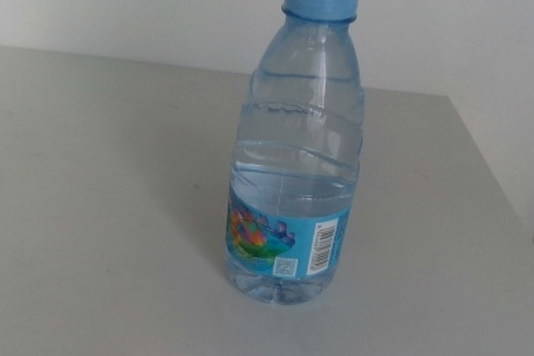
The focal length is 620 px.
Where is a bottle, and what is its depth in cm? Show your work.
Location: (298, 135)
Edge pixels: (237, 141), (357, 156)
Apparent size = √((357 − 237)² + (156 − 141)²) = 121 px
Physical size ≈ 5.9 cm
Distance = focal length × physical size / apparent size = 620 × 5.9 / 121 = 30.2 cm
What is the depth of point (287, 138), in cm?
28.7
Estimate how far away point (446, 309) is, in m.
0.354
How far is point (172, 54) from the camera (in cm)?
60.0
